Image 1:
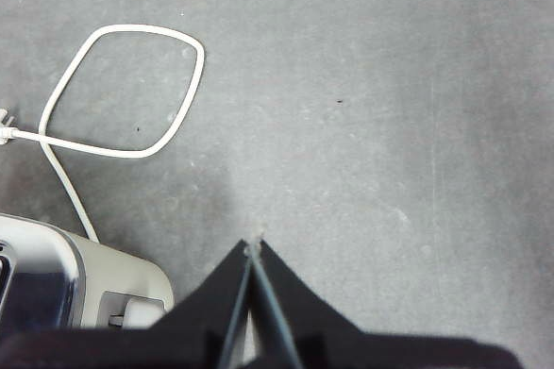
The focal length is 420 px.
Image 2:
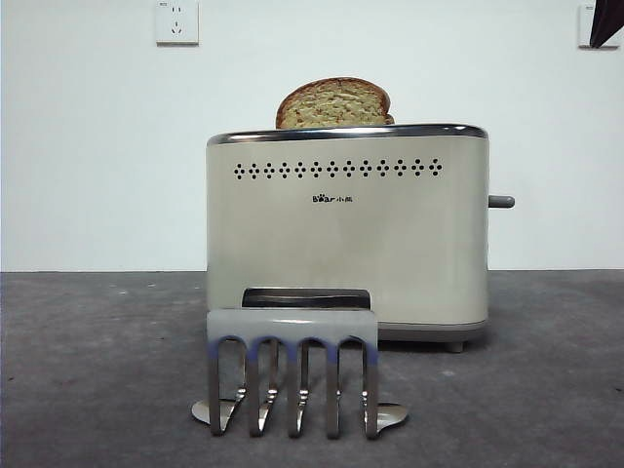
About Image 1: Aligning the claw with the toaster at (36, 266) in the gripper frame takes 13 centimeters left and 7 centimeters down.
